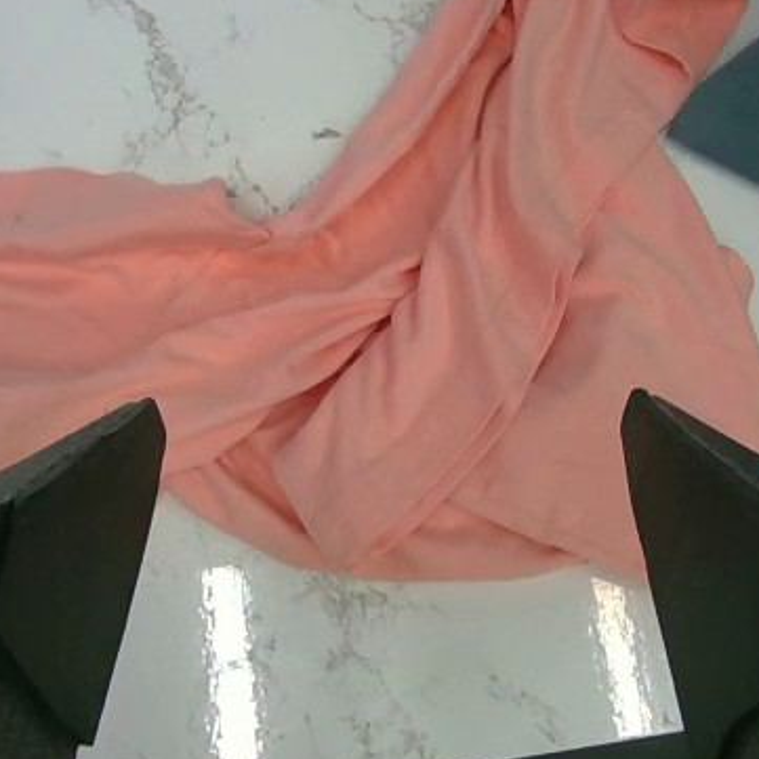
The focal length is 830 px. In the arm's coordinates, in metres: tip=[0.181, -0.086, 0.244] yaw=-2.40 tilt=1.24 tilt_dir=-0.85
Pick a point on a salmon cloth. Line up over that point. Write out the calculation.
Salmon cloth: at (390, 368)
Where the gripper would land: (372, 540)
Offset right in the image ≈ 0.007 m
Offset up in the image ≈ 0.073 m
Image right, in the arm's axes = (cos(yaw), sin(yaw)) = (cos(-2.40), sin(-2.40)) = (-0.737, -0.675)
Image up, in the arm's axes = (-sin(yaw), cos(yaw)) = (0.675, -0.737)
Move = offset right × image right + offset up × image up = 0.007 × (-0.737, -0.675) + 0.073 × (0.675, -0.737) = (0.044, -0.059) m
Goal = tip + move = (0.181, -0.086) + (0.044, -0.059) = (0.225, -0.145) m
Length of the move = √(0.044² + (-0.059)²) = 0.074 m
Lined up already (within 0.02 m)? 0.074 ≥ 0.02, so no
